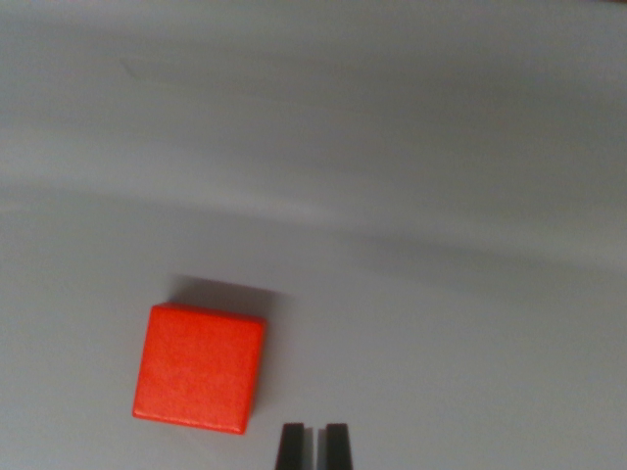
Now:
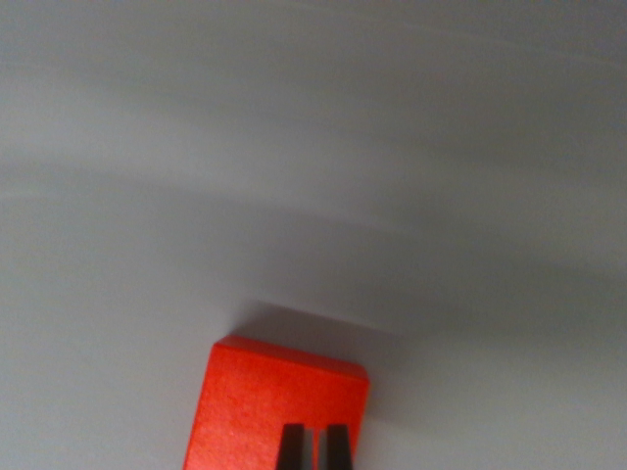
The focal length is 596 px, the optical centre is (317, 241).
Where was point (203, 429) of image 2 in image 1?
[147, 365]
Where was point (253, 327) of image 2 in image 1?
[183, 295]
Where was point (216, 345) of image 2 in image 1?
[154, 307]
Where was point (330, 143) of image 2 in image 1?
[232, 159]
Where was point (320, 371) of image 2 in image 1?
[228, 320]
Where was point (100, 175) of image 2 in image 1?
[64, 191]
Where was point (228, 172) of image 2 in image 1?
[159, 184]
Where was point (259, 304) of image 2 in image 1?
[187, 278]
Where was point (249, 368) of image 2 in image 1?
[178, 321]
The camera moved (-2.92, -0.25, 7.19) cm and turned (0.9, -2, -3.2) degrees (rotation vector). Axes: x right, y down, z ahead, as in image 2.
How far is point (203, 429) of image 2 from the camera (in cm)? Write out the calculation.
Same point in image 1: (147, 365)
Lens distortion: small
With the camera's turn undone = (147, 365) rotated by (-0.9, 2, 3.2) degrees = (162, 365)
Disparity in y = 365 - 429 = -64 px
Pixels from centre = 365 - 241 = 124 px
Depth = (focal length * move down - pixels from centre * move ahead) / disparity = (596 * (-0.25) - 124 * 7.19) / (-64) = (-149 - 891.56) / (-64) = -1040.56 / (-64) = 16.3 cm
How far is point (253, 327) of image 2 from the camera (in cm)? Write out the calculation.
Same point in image 1: (183, 295)
Lens distortion: small
With the camera's turn undone = (183, 295) rotated by (-0.9, 2, 3.2) degrees = (201, 297)
Disparity in x = 201 - 253 = -52 px
Pixels from centre = 201 - 317 = -116 px
Depth = (focal length * move right - pixels from centre * move ahead) / disparity = (596 * (-2.92) - (-116) * 7.19) / (-52) = (-1740.32 - (-834.04)) / (-52) = -906.28 / (-52) = 17.4 cm
